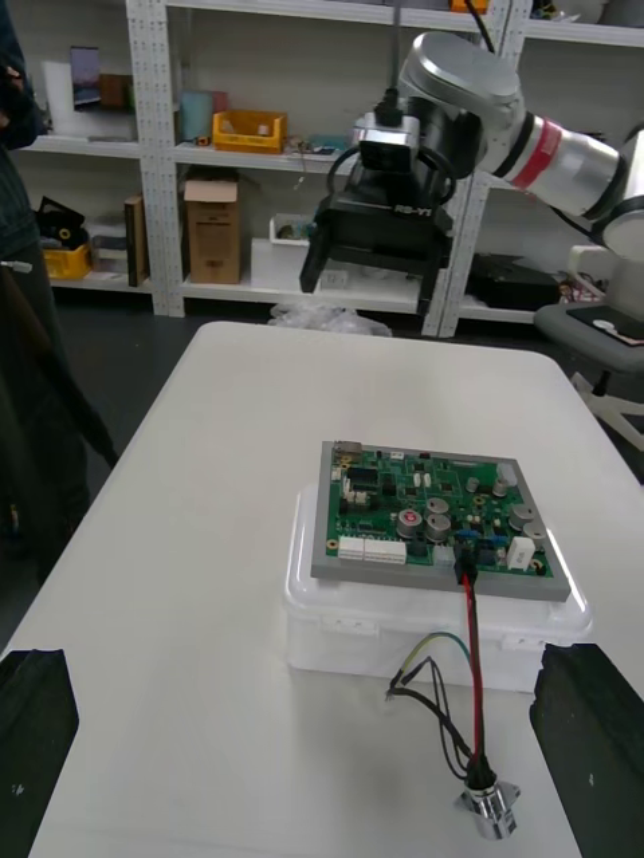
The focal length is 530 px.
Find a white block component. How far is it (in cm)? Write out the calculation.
Pixel: (519, 553)
Edges: (514, 569), (526, 538)
Size in the image = sqrt((526 - 514)^2 + (569 - 538)^2) = 33 px
Real size: about 2.6 cm
Distance from the camera = focal length * real size / size in the image = 530 * 2.6 / 33 = 41.8 cm
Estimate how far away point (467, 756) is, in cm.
39.2
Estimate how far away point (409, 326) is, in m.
2.87
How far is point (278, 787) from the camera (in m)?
0.40
